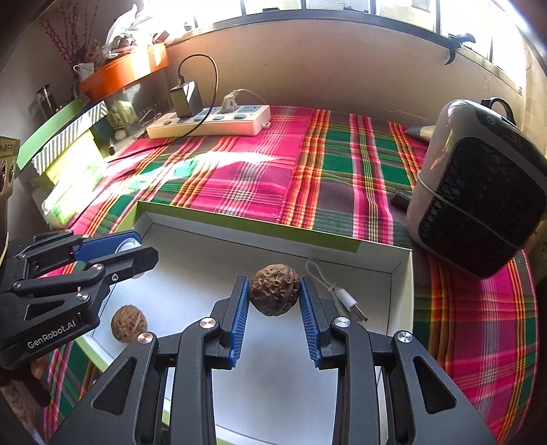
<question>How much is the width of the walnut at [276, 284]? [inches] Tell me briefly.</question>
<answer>It measures about 1.1 inches.</answer>
